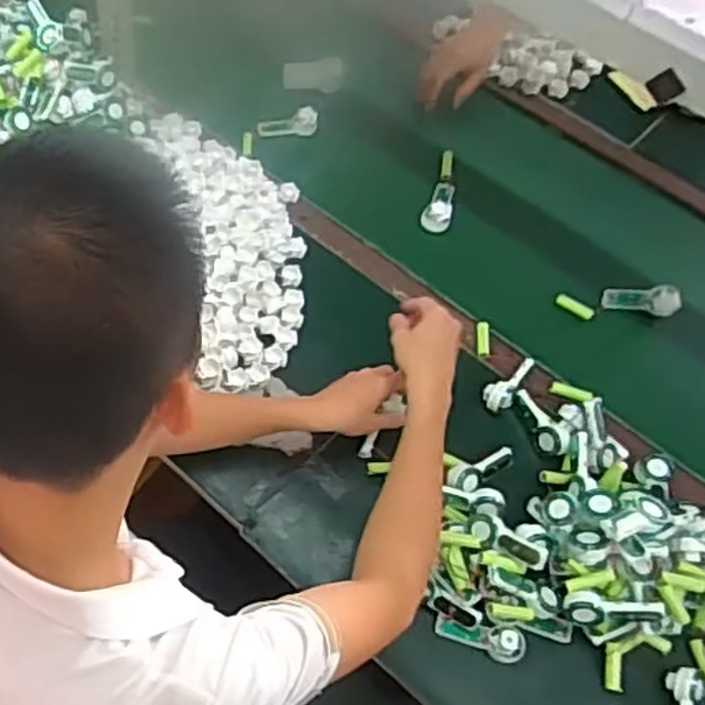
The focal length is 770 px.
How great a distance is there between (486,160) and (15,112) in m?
0.74

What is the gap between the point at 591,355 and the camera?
1.22 meters

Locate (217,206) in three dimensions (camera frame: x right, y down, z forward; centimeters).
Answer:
(-19.8, -20.3, 110.1)

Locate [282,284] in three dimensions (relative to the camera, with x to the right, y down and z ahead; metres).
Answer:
(-0.106, -0.092, 1.100)

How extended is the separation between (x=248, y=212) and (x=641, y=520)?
0.63 metres

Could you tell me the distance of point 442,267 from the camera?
1.24 metres

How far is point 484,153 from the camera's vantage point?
1.37 meters

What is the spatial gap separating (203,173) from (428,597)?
661mm

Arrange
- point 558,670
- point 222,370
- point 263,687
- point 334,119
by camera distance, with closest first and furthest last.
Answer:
point 263,687, point 558,670, point 222,370, point 334,119

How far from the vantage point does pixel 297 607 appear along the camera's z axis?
68.5cm

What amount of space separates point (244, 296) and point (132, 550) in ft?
1.58

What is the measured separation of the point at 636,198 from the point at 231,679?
118.2cm

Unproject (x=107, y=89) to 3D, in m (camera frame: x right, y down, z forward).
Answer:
(-0.386, -0.406, 1.191)

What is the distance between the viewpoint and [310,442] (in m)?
0.99

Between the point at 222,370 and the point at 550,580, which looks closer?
the point at 550,580

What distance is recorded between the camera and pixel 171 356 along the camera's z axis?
0.45 metres

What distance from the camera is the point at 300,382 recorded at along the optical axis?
3.390 ft

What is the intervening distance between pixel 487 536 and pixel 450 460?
0.394 ft

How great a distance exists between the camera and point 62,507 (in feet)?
1.69

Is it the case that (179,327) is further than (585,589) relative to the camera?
No

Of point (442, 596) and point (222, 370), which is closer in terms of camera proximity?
point (442, 596)

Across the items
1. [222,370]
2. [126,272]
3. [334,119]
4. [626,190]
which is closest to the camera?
[126,272]

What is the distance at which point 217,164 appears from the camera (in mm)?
1170
